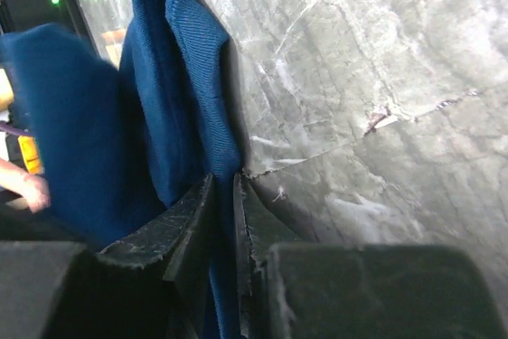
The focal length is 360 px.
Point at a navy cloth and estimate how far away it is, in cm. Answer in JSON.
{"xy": [127, 136], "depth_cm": 16.5}
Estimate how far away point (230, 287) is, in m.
0.142
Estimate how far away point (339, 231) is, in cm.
10.2
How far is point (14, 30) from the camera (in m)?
0.379
